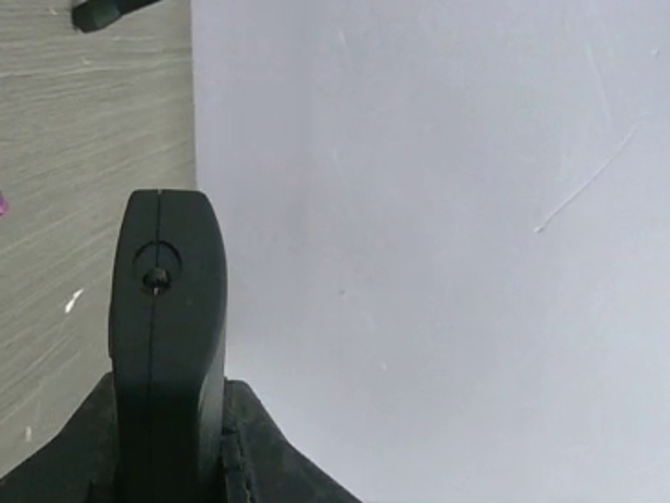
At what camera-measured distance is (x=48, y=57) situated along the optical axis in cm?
42.1

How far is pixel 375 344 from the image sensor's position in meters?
0.788

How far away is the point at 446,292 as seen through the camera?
77.0 cm

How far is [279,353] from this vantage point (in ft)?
2.615

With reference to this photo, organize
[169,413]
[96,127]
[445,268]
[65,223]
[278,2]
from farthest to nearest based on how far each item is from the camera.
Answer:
1. [445,268]
2. [278,2]
3. [96,127]
4. [65,223]
5. [169,413]

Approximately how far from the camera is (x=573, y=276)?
759 millimetres

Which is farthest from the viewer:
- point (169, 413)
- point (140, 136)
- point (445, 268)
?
point (445, 268)

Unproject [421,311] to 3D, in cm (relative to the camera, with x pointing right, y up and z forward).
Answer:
(7.8, -5.7, 77.7)

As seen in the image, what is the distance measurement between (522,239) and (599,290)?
0.082m

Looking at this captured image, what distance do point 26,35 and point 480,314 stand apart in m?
0.507

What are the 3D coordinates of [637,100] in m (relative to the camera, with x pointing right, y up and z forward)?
(0.244, 0.124, 0.717)

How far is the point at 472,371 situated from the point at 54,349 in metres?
0.459

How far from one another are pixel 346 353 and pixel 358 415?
0.069m

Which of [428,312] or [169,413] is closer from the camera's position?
[169,413]

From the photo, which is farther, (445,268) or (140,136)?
(445,268)

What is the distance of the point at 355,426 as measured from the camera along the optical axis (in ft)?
2.669

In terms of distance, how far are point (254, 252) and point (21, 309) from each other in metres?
0.384

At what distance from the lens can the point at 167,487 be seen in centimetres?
9.0

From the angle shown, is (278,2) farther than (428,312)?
No

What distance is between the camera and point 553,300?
0.766m

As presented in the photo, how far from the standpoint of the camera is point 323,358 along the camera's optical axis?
79.6 centimetres

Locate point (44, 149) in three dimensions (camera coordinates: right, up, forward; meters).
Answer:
(-0.159, 0.057, 0.420)

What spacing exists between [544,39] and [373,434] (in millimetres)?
397
